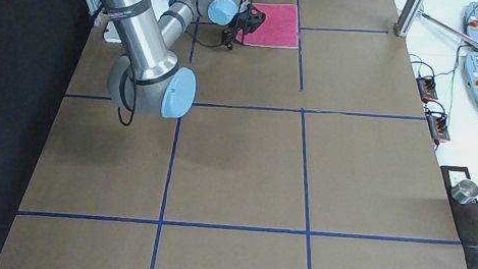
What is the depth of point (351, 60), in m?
1.365
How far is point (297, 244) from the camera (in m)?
0.988
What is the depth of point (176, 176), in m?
1.100
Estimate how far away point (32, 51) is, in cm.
120.9
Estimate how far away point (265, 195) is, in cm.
106.6
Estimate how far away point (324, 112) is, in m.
1.230
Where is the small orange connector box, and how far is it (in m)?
(426, 85), 1.377 m
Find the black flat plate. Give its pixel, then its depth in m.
(469, 218), 1.066 m
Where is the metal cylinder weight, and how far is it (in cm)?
(464, 192), 107.6 cm
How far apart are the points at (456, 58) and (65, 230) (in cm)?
154.1
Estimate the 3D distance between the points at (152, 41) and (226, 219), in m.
0.526
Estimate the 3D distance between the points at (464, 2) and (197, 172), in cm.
147.8
